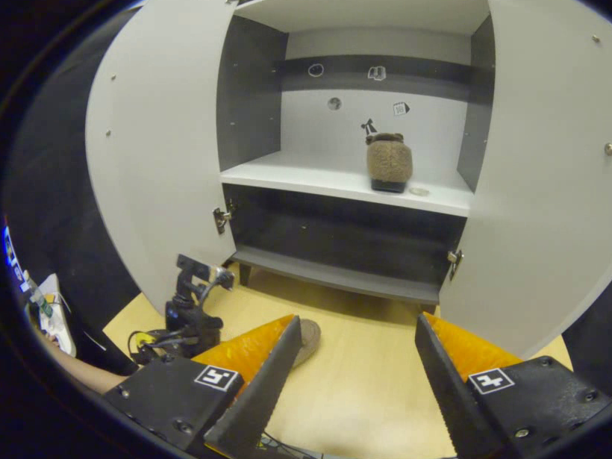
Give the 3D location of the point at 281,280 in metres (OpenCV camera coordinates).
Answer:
(-0.063, 0.140, 0.581)

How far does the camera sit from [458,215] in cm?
29.1

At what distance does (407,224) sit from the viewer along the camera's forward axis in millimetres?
561

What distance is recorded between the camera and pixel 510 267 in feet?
0.51

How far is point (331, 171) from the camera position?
45.9 cm

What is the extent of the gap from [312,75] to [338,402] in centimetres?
81.1

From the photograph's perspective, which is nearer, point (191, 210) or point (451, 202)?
point (451, 202)

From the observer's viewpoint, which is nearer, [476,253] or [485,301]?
[485,301]

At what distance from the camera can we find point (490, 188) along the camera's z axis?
0.22 m

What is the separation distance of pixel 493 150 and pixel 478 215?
10.0 centimetres

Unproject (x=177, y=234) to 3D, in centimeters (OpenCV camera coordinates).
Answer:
(-22.6, 1.0, 37.5)

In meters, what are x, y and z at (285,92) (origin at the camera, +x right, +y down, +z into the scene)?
(-0.080, -0.428, 0.574)

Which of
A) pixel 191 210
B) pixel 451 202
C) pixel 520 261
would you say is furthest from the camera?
pixel 191 210

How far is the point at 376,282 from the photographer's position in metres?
0.41

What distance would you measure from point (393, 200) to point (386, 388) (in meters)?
0.36

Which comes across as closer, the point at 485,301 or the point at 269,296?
the point at 485,301

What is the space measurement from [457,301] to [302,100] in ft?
2.08

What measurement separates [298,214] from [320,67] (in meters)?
0.46

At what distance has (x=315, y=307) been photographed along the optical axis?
0.50m

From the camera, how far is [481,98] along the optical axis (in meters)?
0.29

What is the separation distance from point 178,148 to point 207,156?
0.07m

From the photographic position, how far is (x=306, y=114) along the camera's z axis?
585 mm

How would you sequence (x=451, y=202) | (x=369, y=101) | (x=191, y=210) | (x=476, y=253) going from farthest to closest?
(x=369, y=101)
(x=191, y=210)
(x=451, y=202)
(x=476, y=253)
